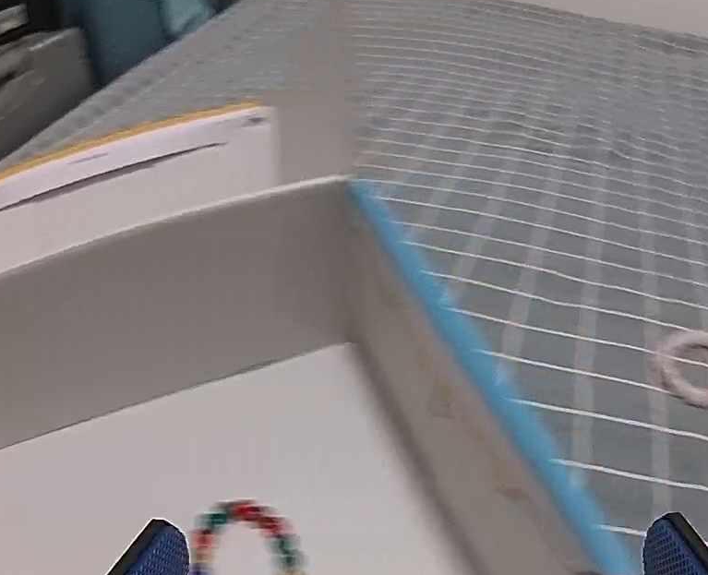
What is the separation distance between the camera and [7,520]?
265 mm

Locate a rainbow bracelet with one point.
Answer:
(247, 567)

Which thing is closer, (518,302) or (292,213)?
(292,213)

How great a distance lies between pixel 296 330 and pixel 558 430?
0.164 meters

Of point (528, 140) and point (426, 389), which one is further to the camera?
point (528, 140)

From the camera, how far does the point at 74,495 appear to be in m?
0.279

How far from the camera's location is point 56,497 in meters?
0.278

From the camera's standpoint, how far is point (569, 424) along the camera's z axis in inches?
12.02

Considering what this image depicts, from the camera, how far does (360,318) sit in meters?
0.345

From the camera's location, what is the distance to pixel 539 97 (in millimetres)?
782

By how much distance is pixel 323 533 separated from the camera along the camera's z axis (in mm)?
262

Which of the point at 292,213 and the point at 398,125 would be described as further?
the point at 398,125

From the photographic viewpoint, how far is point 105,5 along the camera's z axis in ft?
2.936

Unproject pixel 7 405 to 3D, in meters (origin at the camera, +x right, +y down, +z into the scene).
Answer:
(-0.207, 0.061, 0.285)

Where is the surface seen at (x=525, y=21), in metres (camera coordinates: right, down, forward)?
(0.320, -0.537, 1.000)

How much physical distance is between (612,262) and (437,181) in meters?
0.198

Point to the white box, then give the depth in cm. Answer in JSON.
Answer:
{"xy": [123, 281], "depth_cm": 27.3}

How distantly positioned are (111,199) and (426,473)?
13.97 inches

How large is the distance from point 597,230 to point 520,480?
37.0cm
